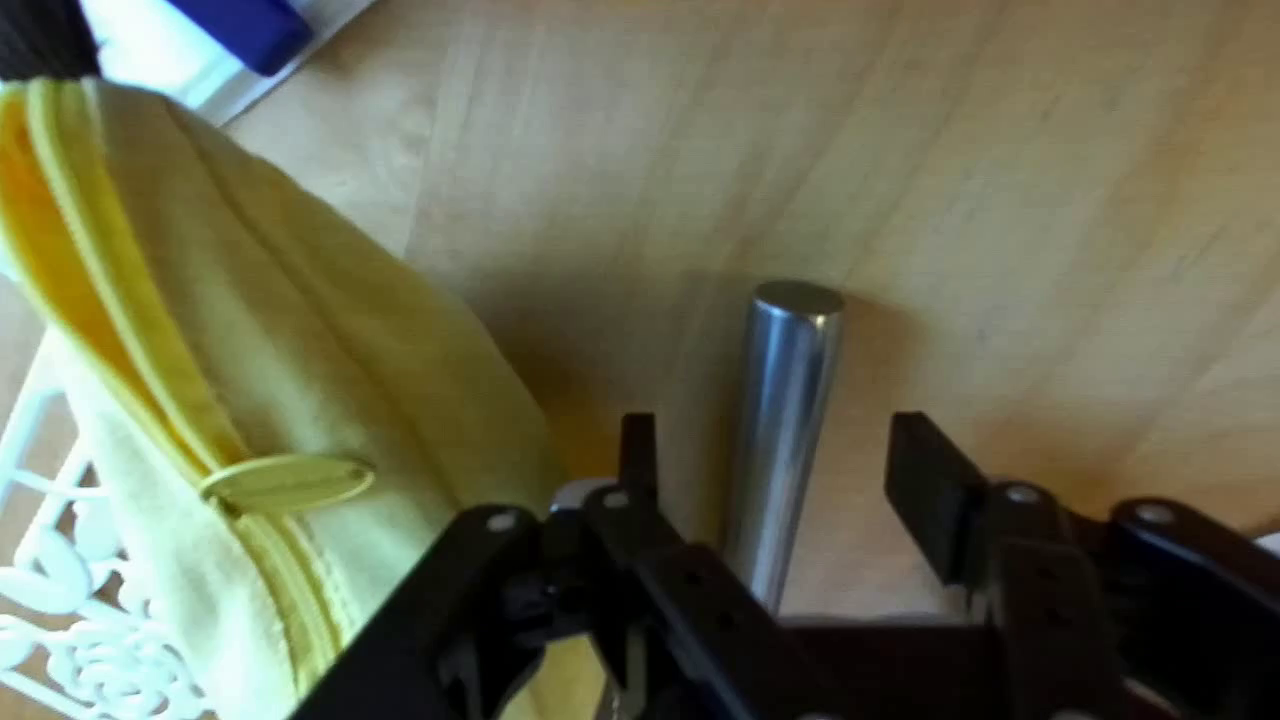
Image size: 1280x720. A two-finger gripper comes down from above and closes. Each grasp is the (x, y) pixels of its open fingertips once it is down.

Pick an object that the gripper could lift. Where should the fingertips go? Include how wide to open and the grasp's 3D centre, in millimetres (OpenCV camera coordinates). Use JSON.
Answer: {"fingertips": [[693, 439], [852, 453]], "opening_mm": 42, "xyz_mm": [33, 21, 192]}

